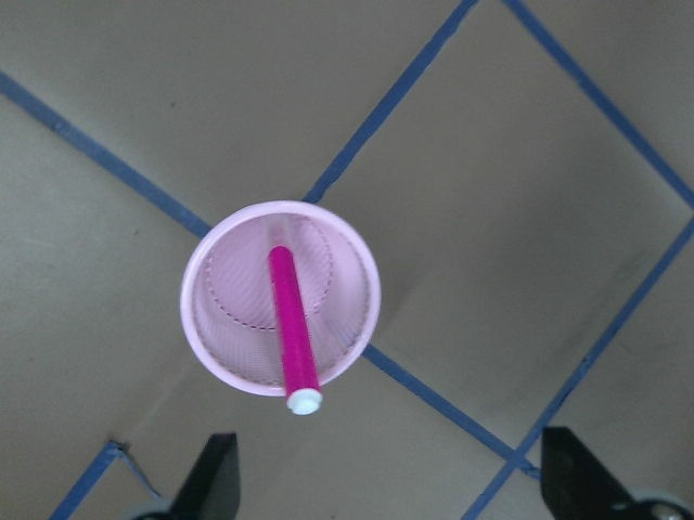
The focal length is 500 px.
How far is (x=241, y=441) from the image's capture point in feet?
1.11

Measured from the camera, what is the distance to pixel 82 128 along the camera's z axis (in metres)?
0.29

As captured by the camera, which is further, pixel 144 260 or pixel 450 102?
pixel 450 102

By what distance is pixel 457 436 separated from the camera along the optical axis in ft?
1.22

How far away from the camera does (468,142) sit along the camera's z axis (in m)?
0.34

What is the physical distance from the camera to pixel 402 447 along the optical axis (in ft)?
1.20

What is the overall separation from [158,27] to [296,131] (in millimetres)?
97

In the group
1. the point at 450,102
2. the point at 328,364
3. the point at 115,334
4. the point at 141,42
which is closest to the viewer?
the point at 328,364

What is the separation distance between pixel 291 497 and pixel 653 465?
30.1cm

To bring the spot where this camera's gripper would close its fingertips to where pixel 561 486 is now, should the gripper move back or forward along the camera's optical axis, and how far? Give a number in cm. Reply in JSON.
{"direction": "back", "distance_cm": 2.9}

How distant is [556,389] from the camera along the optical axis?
1.266 feet

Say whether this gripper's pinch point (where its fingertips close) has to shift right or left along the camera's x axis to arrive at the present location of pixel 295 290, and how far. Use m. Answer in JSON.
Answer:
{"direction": "left", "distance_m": 0.040}

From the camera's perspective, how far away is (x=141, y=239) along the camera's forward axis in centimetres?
30.6

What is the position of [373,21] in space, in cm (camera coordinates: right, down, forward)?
(1.5, -15.0, 31.6)

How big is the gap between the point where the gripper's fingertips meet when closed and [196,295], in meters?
0.12

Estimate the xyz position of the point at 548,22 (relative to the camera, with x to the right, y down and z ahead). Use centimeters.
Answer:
(13.5, -16.1, 34.1)

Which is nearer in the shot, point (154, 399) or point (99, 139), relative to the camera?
point (99, 139)

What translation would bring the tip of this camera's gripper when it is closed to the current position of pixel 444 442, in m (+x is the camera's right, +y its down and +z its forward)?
(0.058, 0.077, 0.211)

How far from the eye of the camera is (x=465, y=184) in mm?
346

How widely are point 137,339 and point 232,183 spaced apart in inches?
4.48

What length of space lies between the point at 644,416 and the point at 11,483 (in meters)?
0.46

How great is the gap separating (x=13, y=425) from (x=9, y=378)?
3.0cm

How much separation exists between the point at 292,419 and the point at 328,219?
0.569ft

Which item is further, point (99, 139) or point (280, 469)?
point (280, 469)

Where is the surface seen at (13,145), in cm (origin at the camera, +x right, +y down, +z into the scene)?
(-19.0, -6.5, 28.4)

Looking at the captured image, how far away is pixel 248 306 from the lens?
319mm

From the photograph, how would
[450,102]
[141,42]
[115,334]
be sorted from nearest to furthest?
[141,42], [115,334], [450,102]
